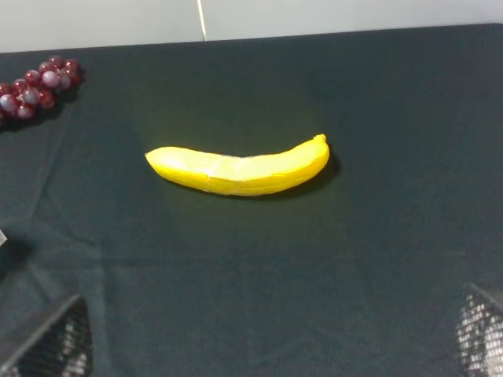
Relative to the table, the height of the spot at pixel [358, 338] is 0.000 m.
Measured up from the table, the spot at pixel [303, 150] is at 0.035 m.
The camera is 0.365 m above the table.
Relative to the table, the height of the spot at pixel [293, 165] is 0.035 m.
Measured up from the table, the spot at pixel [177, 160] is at 0.030 m.
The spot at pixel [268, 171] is 0.034 m above the table.
